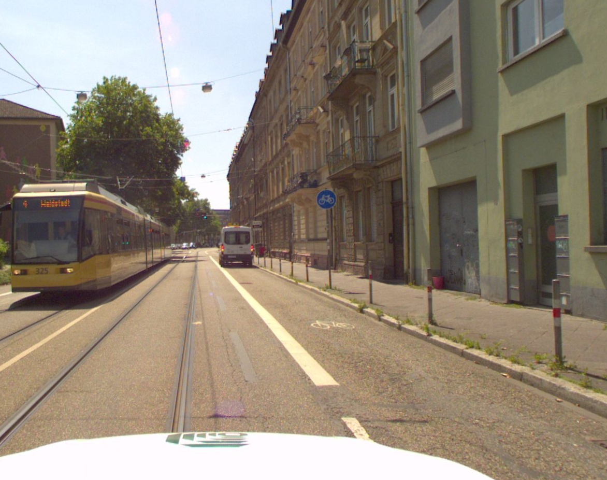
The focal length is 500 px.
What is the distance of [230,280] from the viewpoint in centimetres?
1994

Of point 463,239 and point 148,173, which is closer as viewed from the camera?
point 463,239

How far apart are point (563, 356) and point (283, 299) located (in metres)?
7.78

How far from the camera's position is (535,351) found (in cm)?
709

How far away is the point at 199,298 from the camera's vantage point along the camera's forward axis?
13.8m

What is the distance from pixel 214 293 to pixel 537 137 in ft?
29.7

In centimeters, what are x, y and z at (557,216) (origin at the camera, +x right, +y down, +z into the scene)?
(440, -41, 1024)

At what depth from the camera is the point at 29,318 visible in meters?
9.82

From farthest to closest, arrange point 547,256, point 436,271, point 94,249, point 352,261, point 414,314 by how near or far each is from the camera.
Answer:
point 352,261 > point 436,271 > point 94,249 > point 547,256 > point 414,314

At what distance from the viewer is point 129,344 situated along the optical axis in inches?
290

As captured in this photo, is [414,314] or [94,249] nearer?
[414,314]

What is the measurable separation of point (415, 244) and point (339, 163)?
27.3 feet

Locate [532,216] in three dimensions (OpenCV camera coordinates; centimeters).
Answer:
(444, -46, 1138)

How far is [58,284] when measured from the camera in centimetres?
1209

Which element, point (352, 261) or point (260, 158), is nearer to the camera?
point (352, 261)

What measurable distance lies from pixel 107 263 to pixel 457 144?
9949 mm

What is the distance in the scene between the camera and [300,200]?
2918 cm

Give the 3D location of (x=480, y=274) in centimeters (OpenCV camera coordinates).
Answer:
(388, 79, 1272)

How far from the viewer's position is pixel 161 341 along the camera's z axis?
773cm

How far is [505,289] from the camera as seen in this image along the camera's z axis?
38.6 feet

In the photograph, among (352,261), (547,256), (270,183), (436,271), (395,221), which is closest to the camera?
(547,256)

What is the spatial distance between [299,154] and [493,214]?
2106 centimetres

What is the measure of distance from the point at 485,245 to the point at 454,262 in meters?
2.05
